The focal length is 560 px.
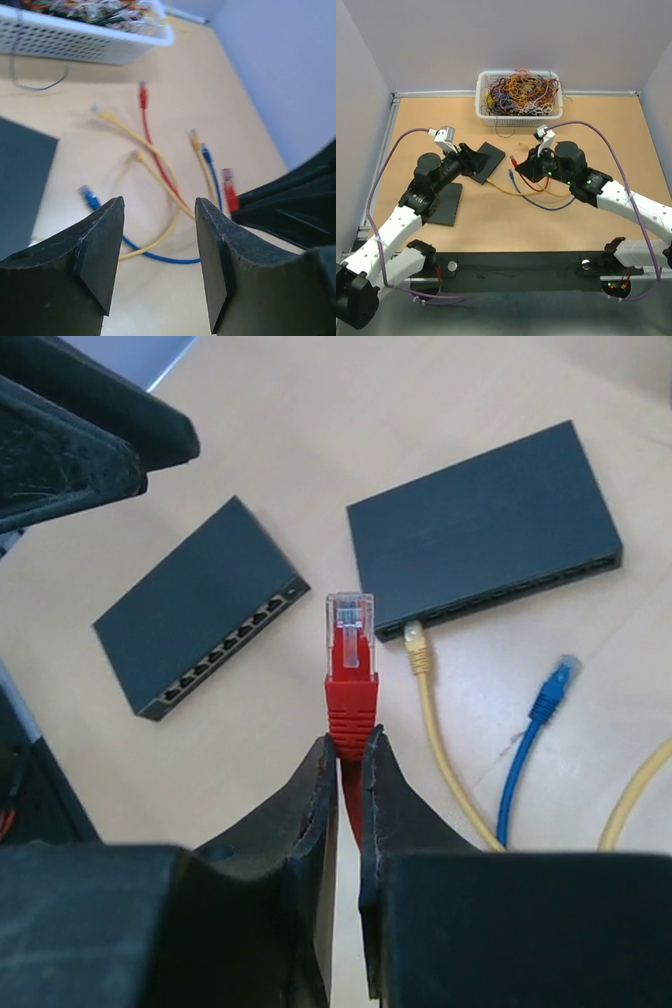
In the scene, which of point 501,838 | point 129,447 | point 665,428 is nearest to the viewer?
point 129,447

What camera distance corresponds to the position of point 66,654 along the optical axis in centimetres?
49.8

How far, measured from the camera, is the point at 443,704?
1.126 ft

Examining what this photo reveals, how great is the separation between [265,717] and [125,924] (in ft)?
1.190

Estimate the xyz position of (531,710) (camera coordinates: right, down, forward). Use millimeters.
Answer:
(112, 22, 311)

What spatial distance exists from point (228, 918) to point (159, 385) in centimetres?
64.0

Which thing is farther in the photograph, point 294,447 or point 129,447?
point 294,447

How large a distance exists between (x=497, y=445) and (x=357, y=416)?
125 millimetres

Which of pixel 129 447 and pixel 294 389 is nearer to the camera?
pixel 129 447

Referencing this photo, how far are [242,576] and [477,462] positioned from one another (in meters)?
0.180

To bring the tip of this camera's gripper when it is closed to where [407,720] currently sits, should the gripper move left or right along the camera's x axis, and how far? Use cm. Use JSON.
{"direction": "right", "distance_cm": 4.1}

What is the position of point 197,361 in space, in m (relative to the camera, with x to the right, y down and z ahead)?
(-0.139, -0.311, 0.562)

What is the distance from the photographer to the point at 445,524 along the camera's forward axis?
35.5cm

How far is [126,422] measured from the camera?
0.611 ft

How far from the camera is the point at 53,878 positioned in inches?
1.34

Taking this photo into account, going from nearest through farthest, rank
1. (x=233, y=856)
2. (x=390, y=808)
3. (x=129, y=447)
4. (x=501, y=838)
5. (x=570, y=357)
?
(x=233, y=856) → (x=390, y=808) → (x=129, y=447) → (x=501, y=838) → (x=570, y=357)

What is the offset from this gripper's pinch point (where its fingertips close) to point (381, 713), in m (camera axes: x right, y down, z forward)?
(0.025, 0.006, 0.210)

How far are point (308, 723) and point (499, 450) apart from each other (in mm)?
220

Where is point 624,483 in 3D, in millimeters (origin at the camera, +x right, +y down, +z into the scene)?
(184, -120, 338)

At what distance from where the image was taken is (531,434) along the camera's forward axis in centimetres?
37.7

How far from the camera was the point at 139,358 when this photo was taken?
23.39 inches

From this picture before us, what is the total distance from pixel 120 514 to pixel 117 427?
1.230ft

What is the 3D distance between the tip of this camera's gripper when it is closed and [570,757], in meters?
0.201

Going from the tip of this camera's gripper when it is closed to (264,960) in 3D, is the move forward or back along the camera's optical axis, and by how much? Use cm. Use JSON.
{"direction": "back", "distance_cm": 9.4}

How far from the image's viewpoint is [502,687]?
0.330 m

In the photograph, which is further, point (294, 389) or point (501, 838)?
point (294, 389)

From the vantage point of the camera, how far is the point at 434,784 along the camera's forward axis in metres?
0.330
